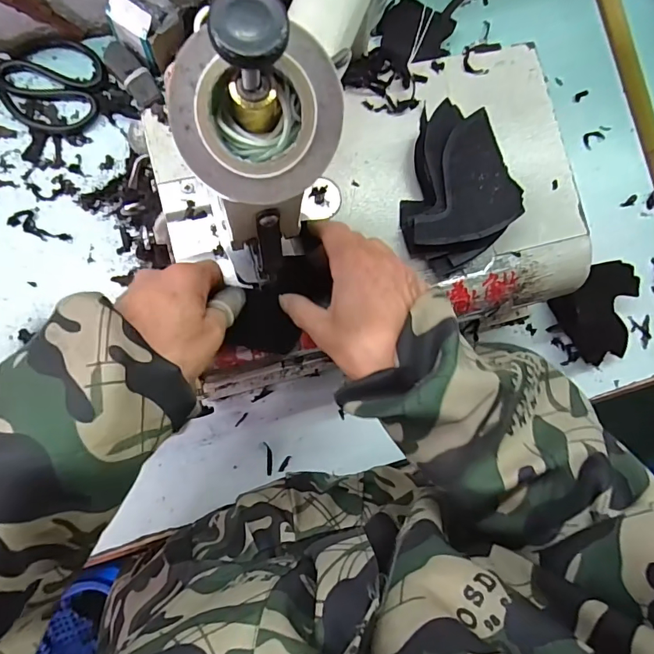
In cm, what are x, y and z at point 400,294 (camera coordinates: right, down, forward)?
(4.6, -2.1, 28.5)

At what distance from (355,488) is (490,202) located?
0.871 feet

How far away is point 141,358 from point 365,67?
297mm

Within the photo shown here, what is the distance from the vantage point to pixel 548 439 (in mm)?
270

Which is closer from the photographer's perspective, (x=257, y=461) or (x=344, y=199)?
(x=344, y=199)

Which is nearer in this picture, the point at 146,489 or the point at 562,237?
the point at 562,237

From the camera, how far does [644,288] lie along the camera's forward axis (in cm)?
55.9

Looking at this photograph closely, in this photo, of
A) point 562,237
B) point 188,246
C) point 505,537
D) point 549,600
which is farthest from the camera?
point 562,237

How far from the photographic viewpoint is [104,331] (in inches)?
8.95

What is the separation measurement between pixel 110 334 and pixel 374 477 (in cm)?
28.8

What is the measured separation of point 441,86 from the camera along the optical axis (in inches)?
15.07

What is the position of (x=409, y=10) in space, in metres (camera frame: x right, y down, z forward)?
(0.094, -0.361, 0.517)

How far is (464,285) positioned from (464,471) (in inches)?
6.68

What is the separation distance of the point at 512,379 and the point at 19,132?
53.9 centimetres

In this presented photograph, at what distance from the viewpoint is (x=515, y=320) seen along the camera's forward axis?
52.9 centimetres

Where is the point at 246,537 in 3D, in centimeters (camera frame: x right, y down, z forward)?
(-6.4, 16.8, 36.2)

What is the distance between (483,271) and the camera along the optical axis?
1.232 ft

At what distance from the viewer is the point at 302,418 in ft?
1.609

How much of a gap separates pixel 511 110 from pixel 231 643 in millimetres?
435

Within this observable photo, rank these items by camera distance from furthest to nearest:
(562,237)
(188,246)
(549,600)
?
(562,237), (188,246), (549,600)

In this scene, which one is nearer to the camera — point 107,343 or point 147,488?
point 107,343

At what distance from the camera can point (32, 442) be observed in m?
0.204

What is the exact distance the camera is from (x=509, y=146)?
39.2 centimetres
